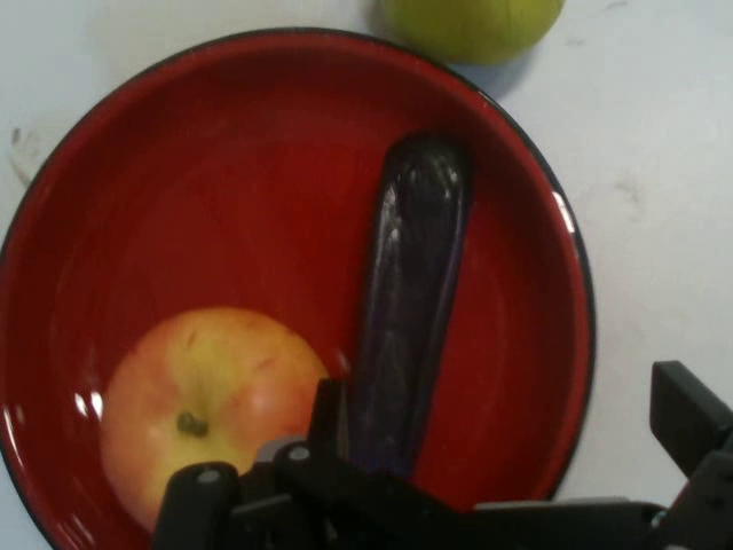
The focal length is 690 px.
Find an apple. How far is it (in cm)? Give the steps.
Pixel: (220, 383)
Opposite edges: (102, 461), (298, 337)
Size in pixels = √((298 − 102)² + (461 − 337)²) = 232 px
Real size ≈ 7.6 cm
Depth = focal length × real size ÷ size in pixels = 690 × 7.6 ÷ 232 = 22.6 cm
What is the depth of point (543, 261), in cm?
27.6
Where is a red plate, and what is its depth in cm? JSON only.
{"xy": [218, 182], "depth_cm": 31.6}
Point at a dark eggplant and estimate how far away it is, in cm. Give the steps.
Pixel: (426, 195)
Opposite edges: (366, 297), (450, 309)
Size in pixels = √((450 − 366)² + (309 − 297)²) = 85 px
Real size ≈ 3.3 cm
Depth = focal length × real size ÷ size in pixels = 690 × 3.3 ÷ 85 = 26.8 cm
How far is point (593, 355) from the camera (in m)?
0.258
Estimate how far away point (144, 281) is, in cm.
31.2
